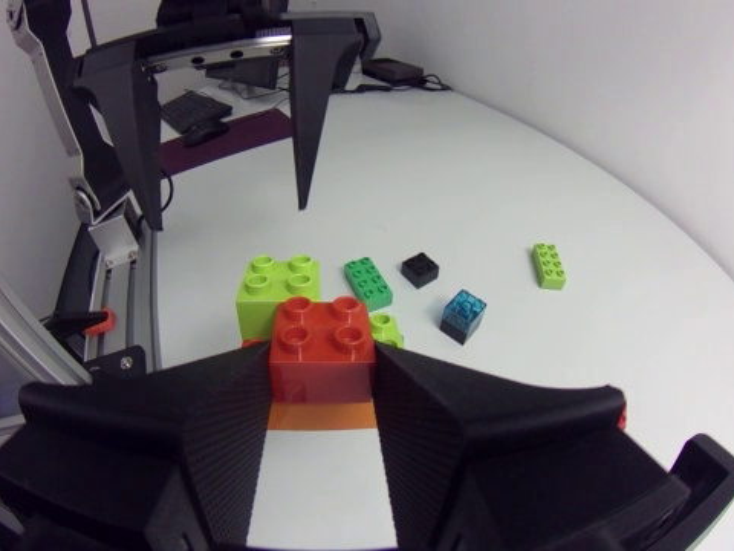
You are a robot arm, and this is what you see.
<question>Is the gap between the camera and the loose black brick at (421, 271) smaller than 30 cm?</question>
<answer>no</answer>
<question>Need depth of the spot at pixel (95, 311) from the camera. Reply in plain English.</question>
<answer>The spot at pixel (95, 311) sits about 29.6 cm away.</answer>
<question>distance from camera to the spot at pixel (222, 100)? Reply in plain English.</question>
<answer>101.9 cm or so.</answer>
